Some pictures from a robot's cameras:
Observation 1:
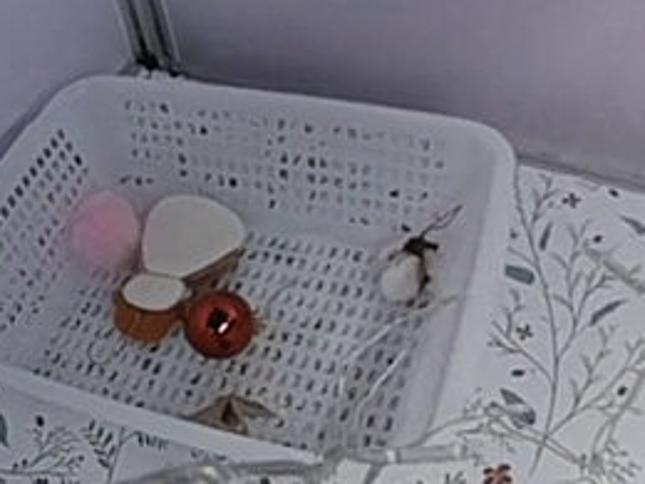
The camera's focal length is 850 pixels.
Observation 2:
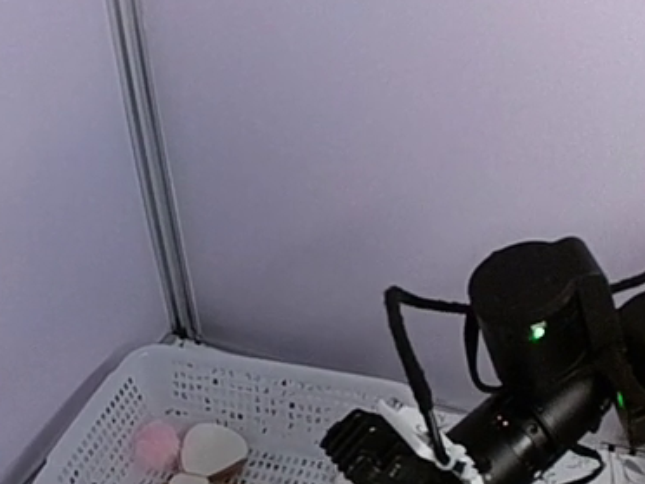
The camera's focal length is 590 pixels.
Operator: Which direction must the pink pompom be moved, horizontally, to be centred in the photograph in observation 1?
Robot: right
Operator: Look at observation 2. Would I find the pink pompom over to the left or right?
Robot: left
